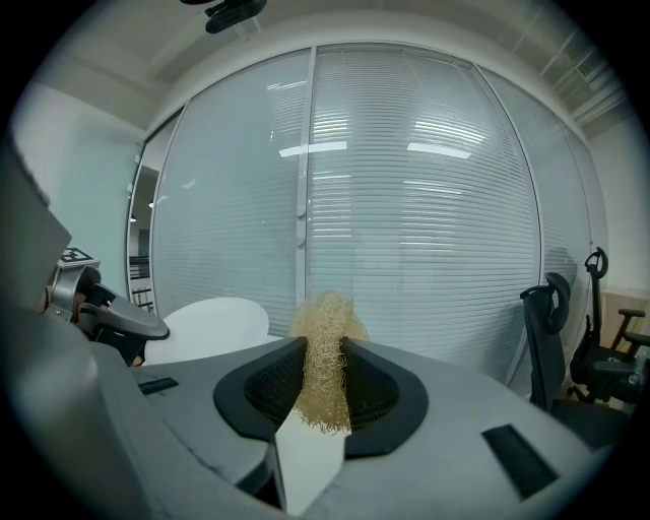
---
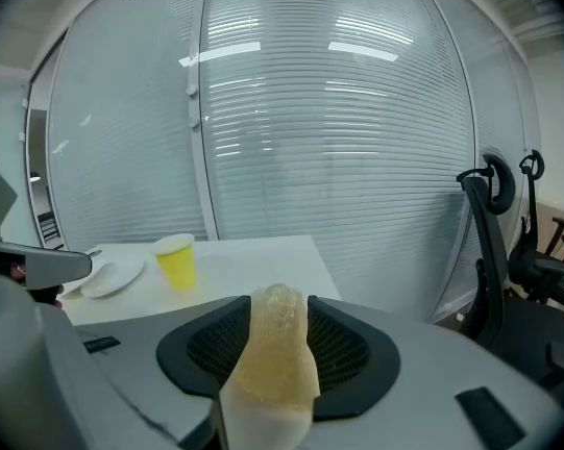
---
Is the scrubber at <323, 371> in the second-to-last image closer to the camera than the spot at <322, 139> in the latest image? yes
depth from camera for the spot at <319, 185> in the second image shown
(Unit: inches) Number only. 16.8
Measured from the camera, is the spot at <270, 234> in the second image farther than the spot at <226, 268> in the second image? yes
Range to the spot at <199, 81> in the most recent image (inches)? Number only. 12.0
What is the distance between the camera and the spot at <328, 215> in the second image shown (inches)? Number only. 18.0
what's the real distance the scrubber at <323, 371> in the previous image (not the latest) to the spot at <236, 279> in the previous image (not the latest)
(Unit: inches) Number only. 23.0
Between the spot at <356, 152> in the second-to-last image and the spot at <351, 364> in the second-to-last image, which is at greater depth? spot at <356, 152> in the second-to-last image
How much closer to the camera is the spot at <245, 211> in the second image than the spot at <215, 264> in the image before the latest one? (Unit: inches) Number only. 4.8
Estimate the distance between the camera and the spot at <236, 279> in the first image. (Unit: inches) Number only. 21.8
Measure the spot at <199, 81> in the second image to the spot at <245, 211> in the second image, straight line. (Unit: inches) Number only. 15.9
